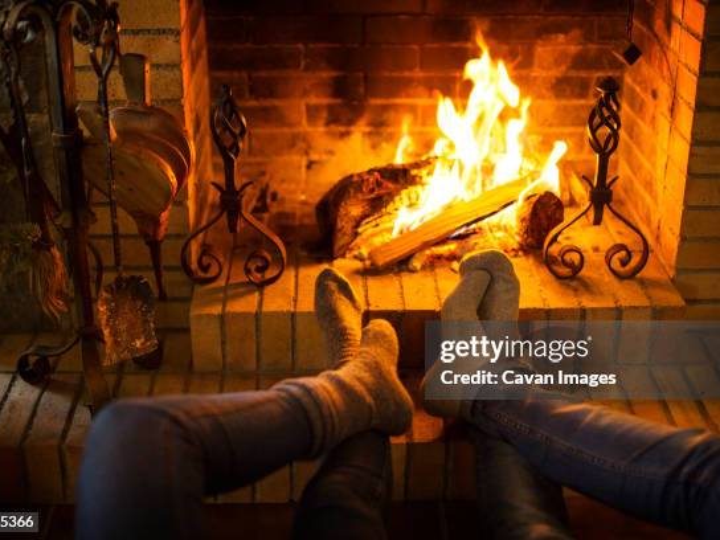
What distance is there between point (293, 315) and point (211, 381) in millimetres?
220

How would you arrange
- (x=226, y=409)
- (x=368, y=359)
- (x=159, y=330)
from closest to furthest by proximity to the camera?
(x=226, y=409)
(x=368, y=359)
(x=159, y=330)

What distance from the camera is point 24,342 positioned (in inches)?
90.9

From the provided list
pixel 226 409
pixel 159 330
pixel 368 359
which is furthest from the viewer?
pixel 159 330

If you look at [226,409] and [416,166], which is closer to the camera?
[226,409]

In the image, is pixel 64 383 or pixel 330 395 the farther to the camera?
pixel 64 383

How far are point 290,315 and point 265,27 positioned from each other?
769 millimetres

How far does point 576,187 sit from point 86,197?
125cm

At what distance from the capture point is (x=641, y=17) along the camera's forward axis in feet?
8.19

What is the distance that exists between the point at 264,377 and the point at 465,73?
93cm

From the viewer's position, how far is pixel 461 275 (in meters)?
2.17

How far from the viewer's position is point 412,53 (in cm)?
259

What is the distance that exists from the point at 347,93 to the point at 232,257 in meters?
0.54

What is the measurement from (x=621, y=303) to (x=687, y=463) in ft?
2.12

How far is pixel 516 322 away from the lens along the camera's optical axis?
6.95ft

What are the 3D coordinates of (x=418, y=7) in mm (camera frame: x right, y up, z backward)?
(141, 627, -2532)

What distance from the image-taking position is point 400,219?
2425mm

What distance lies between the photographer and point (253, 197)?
262cm

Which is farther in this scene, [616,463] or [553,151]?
[553,151]

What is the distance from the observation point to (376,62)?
259 cm

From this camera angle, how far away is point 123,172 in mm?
1873

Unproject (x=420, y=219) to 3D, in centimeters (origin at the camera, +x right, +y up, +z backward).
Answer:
(14, 12, -241)

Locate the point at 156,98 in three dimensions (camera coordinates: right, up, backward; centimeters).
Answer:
(-41, 35, -214)
